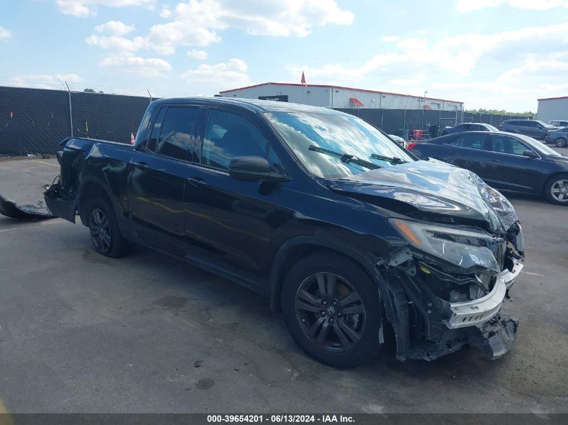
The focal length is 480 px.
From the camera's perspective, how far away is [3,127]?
15.7 metres

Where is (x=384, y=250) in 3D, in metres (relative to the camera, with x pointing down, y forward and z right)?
(0.25, 3.06, 0.65)

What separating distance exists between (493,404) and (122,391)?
242cm

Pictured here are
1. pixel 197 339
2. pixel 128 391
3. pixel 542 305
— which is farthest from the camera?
pixel 542 305

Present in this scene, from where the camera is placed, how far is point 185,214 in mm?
4438

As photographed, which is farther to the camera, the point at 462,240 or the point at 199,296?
the point at 199,296

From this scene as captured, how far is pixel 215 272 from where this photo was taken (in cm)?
426

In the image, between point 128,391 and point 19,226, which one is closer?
point 128,391

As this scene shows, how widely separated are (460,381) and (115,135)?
1760 centimetres

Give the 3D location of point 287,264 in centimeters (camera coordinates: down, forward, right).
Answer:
(40, 367, 3)

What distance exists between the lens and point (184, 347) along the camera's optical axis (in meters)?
3.71

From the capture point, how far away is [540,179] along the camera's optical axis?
34.6 ft

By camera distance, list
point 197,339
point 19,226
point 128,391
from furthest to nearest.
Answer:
1. point 19,226
2. point 197,339
3. point 128,391

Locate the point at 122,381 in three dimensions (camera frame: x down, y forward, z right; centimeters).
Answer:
(115, 323, -110)

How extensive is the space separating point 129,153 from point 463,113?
112 ft

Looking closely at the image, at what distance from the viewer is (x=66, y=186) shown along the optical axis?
6.27 meters

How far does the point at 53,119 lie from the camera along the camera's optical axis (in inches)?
655

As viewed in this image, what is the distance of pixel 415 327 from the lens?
309 cm

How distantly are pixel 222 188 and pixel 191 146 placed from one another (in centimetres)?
73

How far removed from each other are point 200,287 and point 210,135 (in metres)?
1.61

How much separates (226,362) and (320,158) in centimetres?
173

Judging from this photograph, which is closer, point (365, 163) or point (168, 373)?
point (168, 373)

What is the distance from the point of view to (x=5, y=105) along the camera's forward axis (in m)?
15.5
